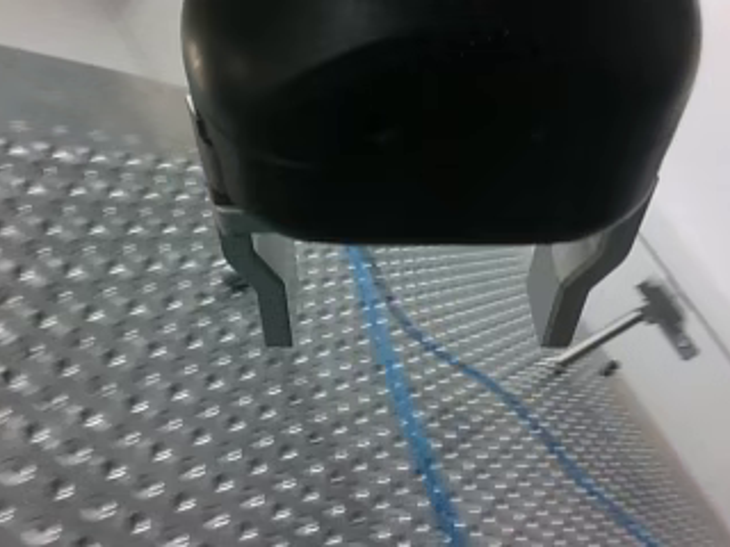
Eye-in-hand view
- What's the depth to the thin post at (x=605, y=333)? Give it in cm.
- 56.8 cm
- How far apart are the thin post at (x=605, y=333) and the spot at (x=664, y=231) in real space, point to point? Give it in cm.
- 79.9 cm
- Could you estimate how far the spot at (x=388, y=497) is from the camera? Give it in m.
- 0.330 m
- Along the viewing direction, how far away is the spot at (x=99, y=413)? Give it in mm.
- 242 mm
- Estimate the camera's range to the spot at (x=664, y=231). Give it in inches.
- 50.2 in
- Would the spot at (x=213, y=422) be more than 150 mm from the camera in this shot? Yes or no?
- yes
